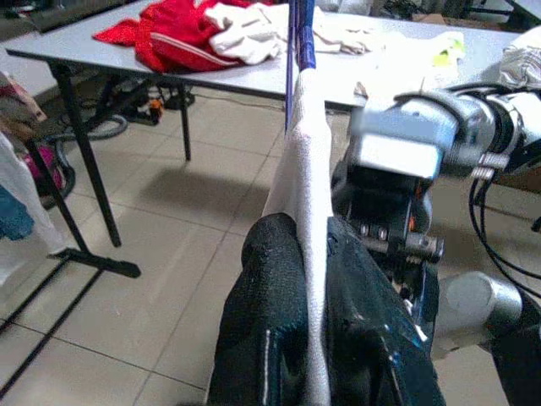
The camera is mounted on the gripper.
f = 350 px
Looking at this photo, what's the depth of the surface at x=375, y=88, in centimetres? Maybe 69.1 centimetres.
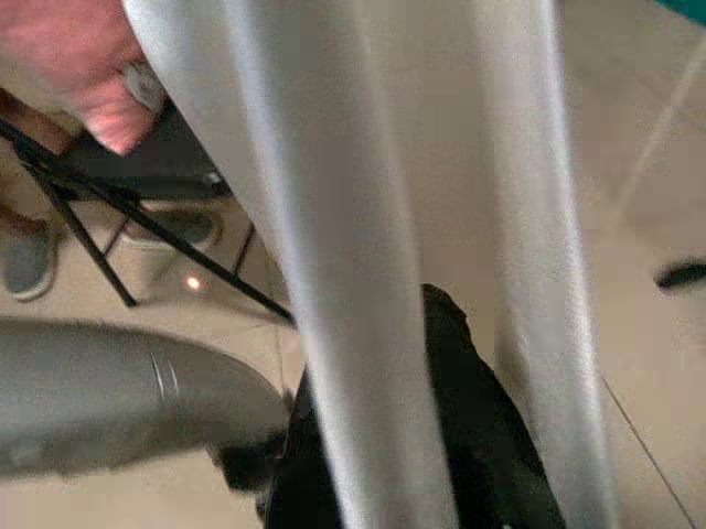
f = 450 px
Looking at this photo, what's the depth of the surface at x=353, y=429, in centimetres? Maybe 7.3 centimetres.
